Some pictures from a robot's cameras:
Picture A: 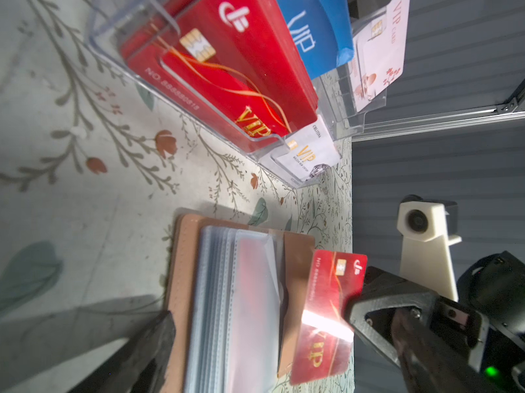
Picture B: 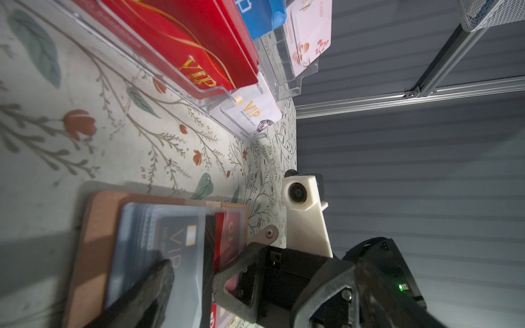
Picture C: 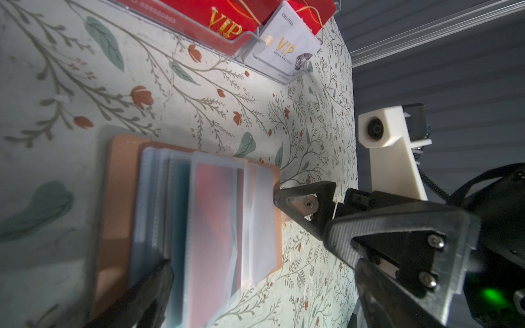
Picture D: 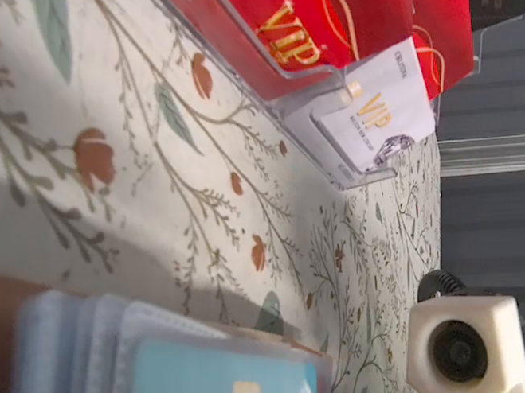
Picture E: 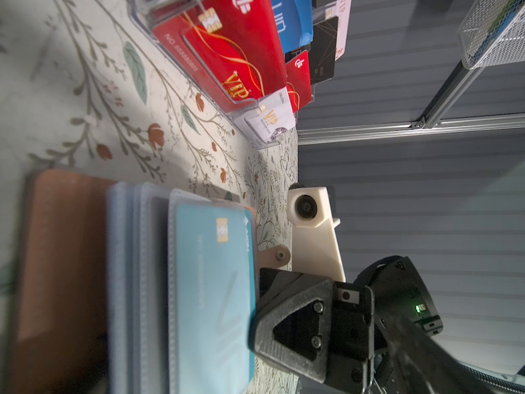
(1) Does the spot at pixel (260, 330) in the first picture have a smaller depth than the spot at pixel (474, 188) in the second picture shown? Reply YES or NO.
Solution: YES.
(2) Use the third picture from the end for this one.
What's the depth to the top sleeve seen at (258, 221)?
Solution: 16.8 centimetres.
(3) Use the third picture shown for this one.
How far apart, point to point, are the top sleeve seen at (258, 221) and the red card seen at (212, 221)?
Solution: 6.1 centimetres.
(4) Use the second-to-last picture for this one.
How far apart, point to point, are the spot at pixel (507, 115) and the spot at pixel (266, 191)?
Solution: 65.8 centimetres.
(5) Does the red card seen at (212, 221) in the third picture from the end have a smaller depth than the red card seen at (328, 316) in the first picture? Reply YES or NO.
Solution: YES.
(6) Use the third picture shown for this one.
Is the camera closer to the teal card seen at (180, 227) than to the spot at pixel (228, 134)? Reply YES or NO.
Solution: YES.
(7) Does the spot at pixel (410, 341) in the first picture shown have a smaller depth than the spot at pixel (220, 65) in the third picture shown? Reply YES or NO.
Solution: YES.
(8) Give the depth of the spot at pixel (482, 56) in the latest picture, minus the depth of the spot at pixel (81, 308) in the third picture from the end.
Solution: 26.2 centimetres.
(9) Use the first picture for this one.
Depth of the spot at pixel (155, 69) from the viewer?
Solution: 9.2 centimetres.
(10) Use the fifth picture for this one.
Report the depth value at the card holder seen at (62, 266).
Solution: 7.2 centimetres.
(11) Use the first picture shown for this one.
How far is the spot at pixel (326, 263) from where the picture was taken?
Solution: 15.1 centimetres.
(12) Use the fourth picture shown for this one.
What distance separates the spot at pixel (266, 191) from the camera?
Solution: 20.3 centimetres.
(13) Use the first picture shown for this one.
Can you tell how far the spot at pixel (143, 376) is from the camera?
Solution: 8.5 centimetres.
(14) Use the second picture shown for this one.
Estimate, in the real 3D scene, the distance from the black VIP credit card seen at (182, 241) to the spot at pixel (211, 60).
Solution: 10.3 centimetres.
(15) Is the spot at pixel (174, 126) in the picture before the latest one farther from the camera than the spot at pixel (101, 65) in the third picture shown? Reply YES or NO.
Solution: YES.
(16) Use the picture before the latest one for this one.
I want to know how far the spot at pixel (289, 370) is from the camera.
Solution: 11.6 centimetres.
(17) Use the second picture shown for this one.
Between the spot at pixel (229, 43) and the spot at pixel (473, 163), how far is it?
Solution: 85.1 centimetres.
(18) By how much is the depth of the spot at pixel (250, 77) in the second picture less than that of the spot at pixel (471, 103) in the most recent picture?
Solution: 51.5 centimetres.
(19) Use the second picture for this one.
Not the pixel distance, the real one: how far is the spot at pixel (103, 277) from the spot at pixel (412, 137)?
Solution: 84.8 centimetres.
